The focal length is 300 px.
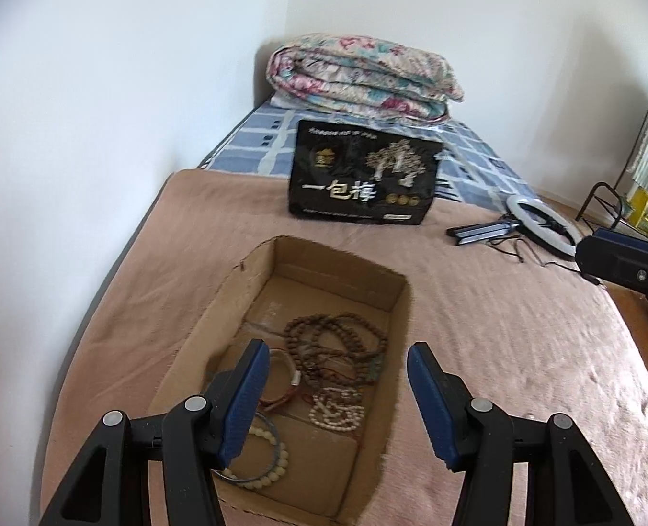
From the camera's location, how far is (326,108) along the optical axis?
0.976 metres

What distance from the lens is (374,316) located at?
334 millimetres

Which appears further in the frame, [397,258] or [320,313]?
[397,258]

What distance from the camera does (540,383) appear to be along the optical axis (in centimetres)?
28.2

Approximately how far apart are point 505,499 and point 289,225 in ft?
1.408

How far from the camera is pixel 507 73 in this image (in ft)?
3.764

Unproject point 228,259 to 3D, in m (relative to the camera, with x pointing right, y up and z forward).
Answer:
(-0.125, 0.006, 0.374)

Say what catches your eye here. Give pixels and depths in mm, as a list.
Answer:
- open brown cardboard box (258, 285): 329 mm
- tan-blanketed bed (503, 352): 315 mm

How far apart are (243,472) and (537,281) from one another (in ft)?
1.744

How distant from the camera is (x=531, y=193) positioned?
78.6 cm

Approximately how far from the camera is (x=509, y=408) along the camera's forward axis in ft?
0.845

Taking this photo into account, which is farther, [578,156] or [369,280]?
[578,156]

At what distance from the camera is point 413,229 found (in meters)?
0.484

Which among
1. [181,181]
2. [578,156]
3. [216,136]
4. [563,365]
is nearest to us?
[563,365]

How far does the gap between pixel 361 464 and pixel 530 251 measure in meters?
0.533

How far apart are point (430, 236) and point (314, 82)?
30.07 inches

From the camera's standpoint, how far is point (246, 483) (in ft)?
0.595

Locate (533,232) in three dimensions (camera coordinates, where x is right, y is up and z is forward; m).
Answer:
(0.453, 0.069, 0.523)
